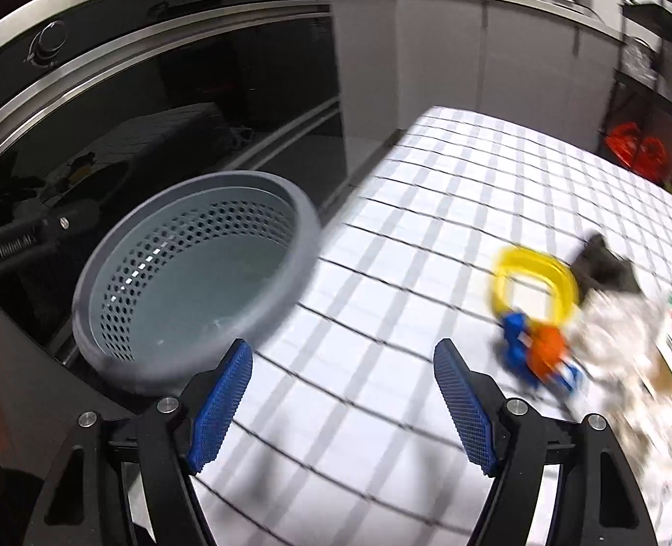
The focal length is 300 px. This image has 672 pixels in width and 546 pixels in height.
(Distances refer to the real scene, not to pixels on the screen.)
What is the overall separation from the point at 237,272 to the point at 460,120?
0.440m

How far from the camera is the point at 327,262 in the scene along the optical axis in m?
0.249

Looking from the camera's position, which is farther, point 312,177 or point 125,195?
point 312,177

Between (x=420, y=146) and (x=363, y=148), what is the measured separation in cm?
69.4

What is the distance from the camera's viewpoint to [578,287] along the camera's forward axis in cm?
18.8

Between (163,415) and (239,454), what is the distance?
4.40 inches

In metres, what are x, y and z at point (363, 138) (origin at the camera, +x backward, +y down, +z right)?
(-0.990, -0.478, 0.097)

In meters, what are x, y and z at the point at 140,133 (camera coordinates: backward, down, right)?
(-0.335, -0.203, -0.286)

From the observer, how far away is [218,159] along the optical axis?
0.490 metres

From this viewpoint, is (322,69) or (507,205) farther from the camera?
(322,69)

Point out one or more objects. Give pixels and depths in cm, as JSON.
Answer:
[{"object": "checked tablecloth", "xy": [390, 244], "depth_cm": 25.7}]

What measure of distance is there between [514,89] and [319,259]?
1.156 meters

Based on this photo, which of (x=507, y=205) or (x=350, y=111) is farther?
(x=350, y=111)

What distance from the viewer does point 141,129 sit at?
1.095 feet

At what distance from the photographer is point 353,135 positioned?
0.922 metres

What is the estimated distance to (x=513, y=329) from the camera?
0.158 meters

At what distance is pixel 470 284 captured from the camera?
220 millimetres

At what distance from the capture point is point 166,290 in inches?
14.39
